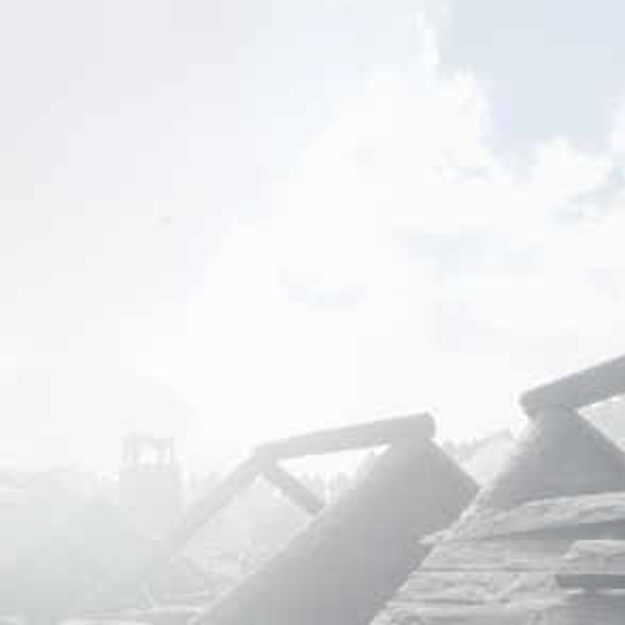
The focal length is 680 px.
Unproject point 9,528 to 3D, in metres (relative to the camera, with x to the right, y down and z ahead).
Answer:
(-18.90, 13.58, 39.22)

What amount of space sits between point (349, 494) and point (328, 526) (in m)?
0.68

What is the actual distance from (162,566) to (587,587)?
56.9 ft

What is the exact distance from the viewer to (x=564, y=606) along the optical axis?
16.9 feet

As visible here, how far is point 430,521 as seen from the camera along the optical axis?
11191 mm

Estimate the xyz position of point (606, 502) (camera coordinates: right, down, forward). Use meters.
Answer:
(2.45, 1.67, 6.27)

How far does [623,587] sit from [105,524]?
1947 cm

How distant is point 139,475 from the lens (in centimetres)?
4312

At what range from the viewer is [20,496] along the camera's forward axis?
142 ft

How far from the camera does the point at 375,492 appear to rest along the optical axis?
1036 centimetres

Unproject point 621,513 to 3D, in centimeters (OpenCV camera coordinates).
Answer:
(246, 169, 602)

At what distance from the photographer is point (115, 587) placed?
1193 centimetres

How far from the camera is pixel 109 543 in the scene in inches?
841

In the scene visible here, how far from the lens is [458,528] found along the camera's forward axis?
7.32m

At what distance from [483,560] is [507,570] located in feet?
1.20

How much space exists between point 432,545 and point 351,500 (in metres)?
2.85

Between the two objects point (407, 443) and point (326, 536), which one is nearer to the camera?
point (326, 536)

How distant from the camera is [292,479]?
50.3 feet

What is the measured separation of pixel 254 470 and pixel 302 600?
5600 millimetres
